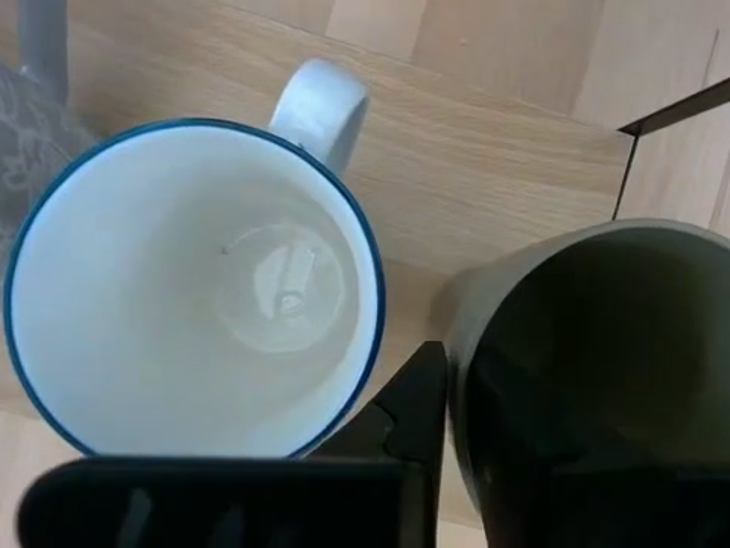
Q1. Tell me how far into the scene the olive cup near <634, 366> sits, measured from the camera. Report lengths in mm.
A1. Around 144 mm.

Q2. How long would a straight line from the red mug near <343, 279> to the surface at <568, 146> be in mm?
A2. I don't see any red mug in this image.

